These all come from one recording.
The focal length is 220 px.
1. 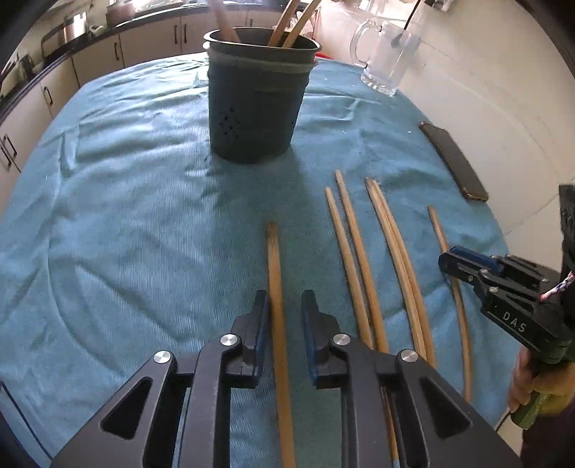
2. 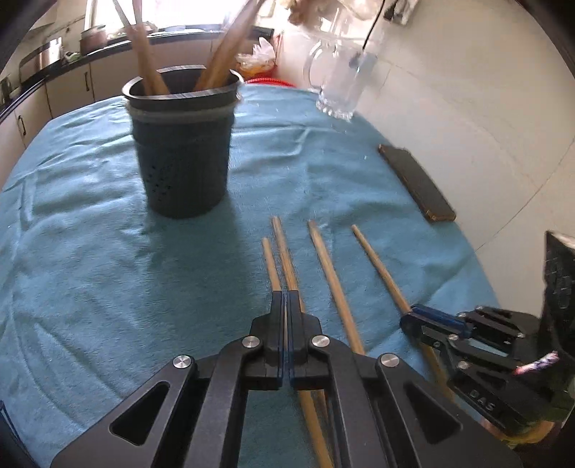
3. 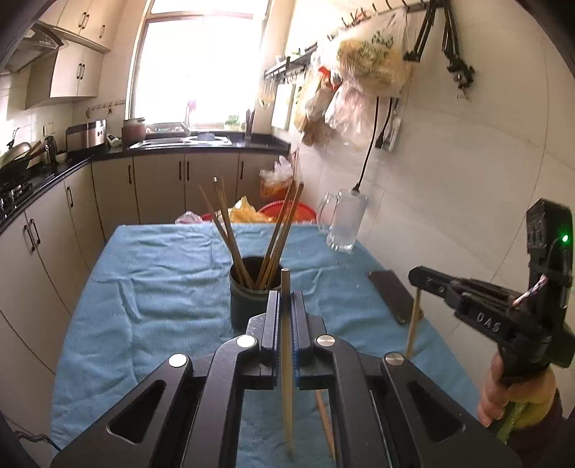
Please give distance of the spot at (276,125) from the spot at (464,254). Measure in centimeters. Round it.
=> 158
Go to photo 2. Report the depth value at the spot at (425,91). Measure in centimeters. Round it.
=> 34
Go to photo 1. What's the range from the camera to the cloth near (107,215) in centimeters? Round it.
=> 13
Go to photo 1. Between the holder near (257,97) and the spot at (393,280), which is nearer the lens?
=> holder near (257,97)
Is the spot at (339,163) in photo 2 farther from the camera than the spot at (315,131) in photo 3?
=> No.
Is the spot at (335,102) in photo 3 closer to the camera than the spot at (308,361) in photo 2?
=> No.
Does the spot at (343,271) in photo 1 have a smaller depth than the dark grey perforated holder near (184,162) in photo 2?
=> No.
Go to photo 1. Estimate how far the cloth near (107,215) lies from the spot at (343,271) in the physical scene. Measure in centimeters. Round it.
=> 18
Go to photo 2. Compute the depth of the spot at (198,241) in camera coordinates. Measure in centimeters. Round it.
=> 16
